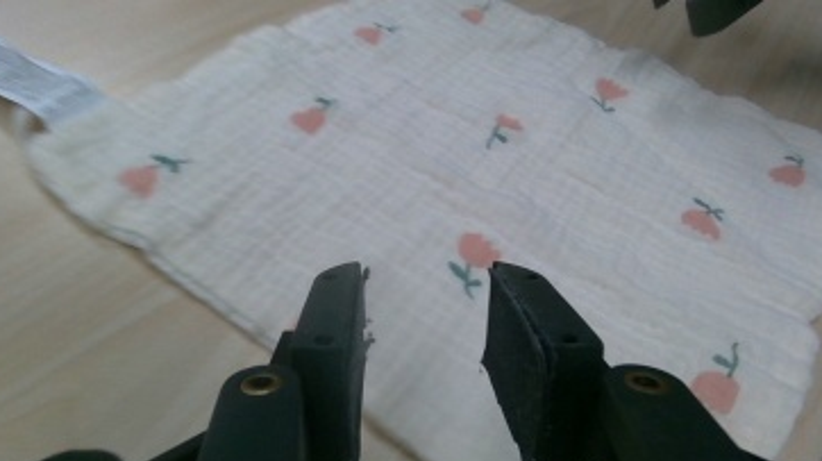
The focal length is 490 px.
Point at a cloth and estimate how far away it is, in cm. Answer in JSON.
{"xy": [423, 139], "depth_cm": 23.3}
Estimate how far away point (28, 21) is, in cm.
25.3
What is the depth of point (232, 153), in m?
0.21
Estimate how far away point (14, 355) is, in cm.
15.4
